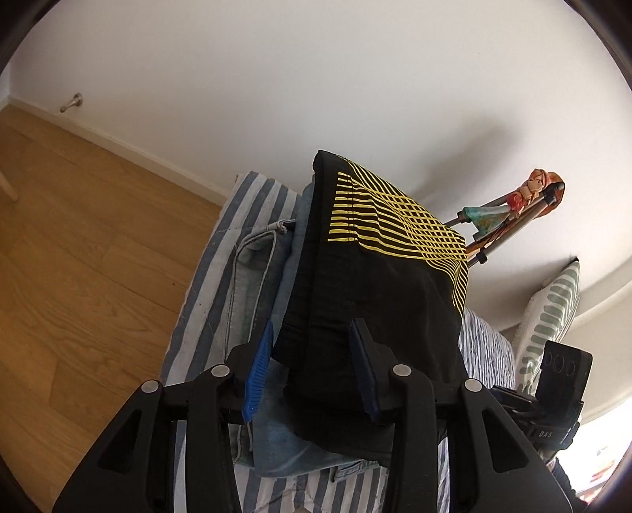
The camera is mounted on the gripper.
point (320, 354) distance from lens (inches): 5.0
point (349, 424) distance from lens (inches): 4.8
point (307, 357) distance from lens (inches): 4.9
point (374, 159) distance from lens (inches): 19.1
